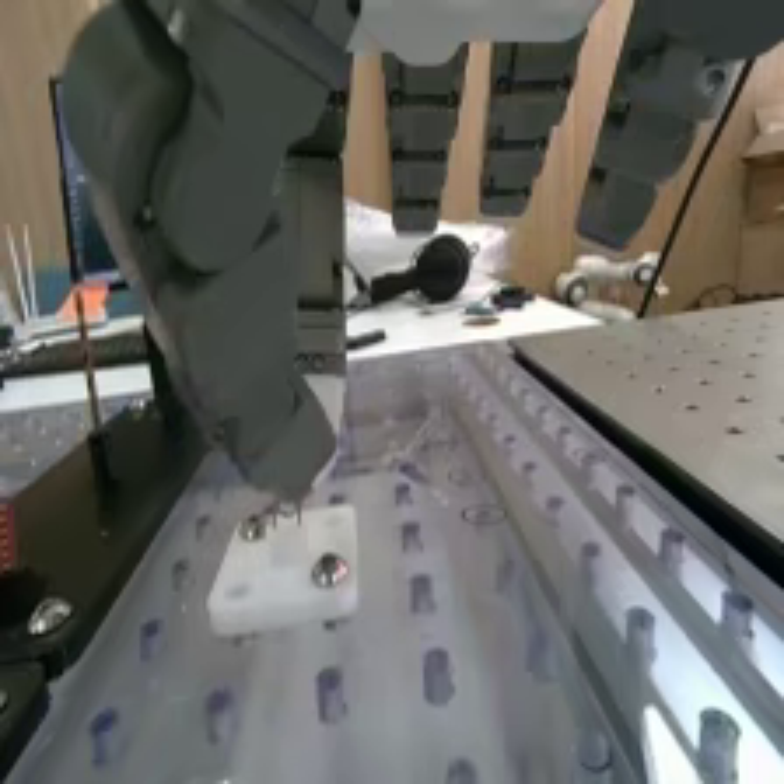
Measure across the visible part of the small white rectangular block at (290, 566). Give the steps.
True size ~ 4.0 cm
Endpoints: (219, 571), (355, 562)
Size in the image = sqrt((355 - 219)**2 + (571 - 562)**2) = 136 px
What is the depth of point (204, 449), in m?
0.232
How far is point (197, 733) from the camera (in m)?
0.102
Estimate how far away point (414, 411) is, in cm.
25.5
